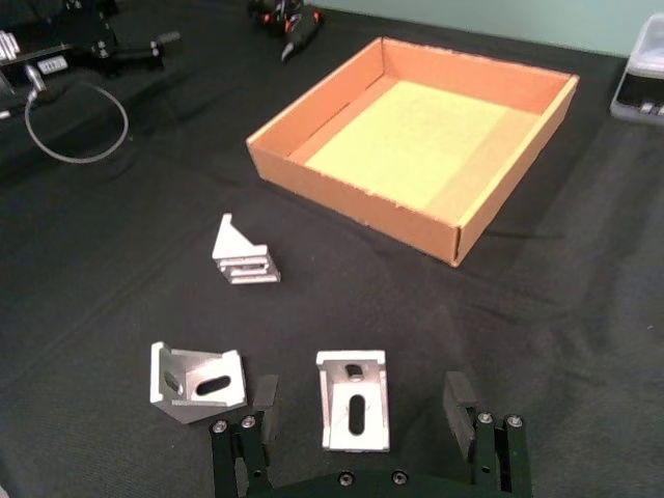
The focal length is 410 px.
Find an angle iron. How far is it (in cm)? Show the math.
Position in the image: (355, 412)
Endpoints: (351, 351), (355, 451)
Apparent size = √((355 − 351)² + (451 − 351)²) = 100 px
Actual size ≈ 5.4 cm
Depth = focal length × actual size ÷ apparent size = 410 × 5.4 ÷ 100 = 22.1 cm
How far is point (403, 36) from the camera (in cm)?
51.2
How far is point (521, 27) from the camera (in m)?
0.495
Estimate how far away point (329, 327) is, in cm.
26.9
